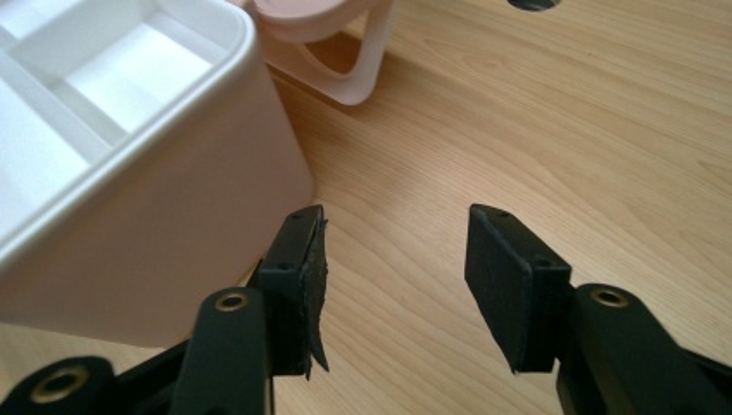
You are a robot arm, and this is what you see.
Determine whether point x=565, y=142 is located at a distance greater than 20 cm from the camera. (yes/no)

Yes.

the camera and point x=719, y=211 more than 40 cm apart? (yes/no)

No.

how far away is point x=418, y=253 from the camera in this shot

23.9 cm.

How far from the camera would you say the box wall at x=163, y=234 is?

16.8 cm.

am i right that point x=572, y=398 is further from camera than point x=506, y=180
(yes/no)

No.

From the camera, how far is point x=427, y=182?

26.3 cm.

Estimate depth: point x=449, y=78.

30.5 cm.

